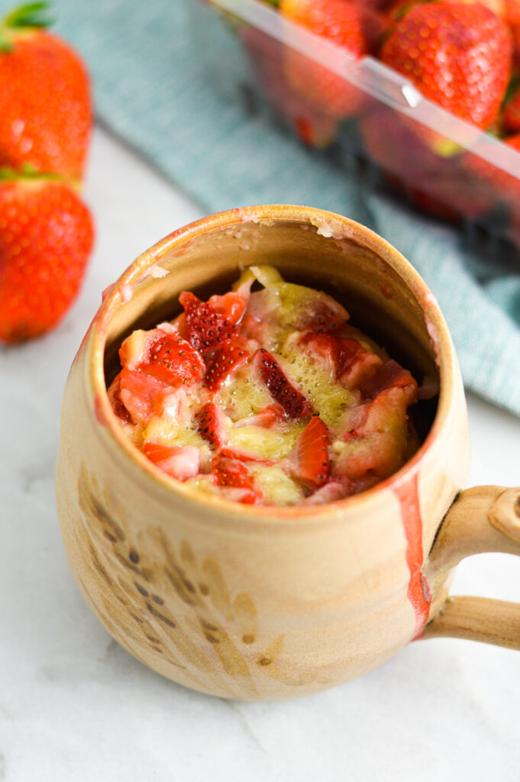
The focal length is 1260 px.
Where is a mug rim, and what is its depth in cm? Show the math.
Location: (265, 217)
Endpoints: (87, 366), (453, 345)
Apparent span = √((453 - 87)² + (366 - 345)²) = 367 px
Actual span ≈ 7.5 cm
Depth = focal length × actual span / apparent span = 1260 × 7.5 / 367 = 25.7 cm
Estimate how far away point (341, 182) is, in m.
0.41
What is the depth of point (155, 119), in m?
0.43
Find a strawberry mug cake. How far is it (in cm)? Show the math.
Location: (265, 397)
Endpoints: (120, 371), (413, 423)
Apparent span = √((413 - 120)² + (423 - 371)²) = 298 px
Actual span ≈ 6.7 cm
Depth = focal length × actual span / apparent span = 1260 × 6.7 / 298 = 28.3 cm
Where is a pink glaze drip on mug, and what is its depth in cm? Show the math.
Location: (414, 551)
Endpoints: (409, 479), (420, 634)
Apparent span = √((420 - 409)² + (634 - 479)²) = 155 px
Actual span ≈ 3.1 cm
Depth = focal length × actual span / apparent span = 1260 × 3.1 / 155 = 25.2 cm
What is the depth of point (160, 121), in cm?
42.6
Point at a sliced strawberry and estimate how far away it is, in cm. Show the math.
Location: (163, 356)
Endpoints: (123, 343), (204, 369)
Apparent span = √((204 - 123)² + (369 - 343)²) = 85 px
Actual span ≈ 1.9 cm
Depth = focal length × actual span / apparent span = 1260 × 1.9 / 85 = 28.2 cm
